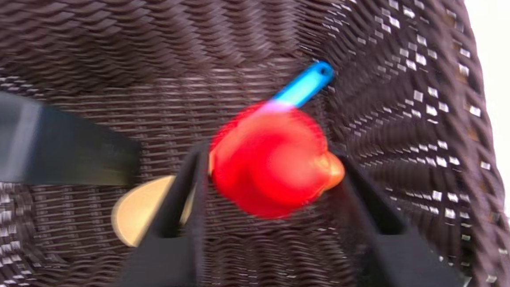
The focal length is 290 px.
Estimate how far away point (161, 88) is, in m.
0.215
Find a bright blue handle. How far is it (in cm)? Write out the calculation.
Position in the image: (303, 86)
Opposite edges: (295, 77), (311, 97)
Apparent size = √((311 - 295)² + (97 - 77)²) = 26 px
Actual size ≈ 1.7 cm
Distance = focal length × actual size / apparent size = 290 × 1.7 / 26 = 19.0 cm
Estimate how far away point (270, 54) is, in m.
0.209
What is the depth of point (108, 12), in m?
0.149
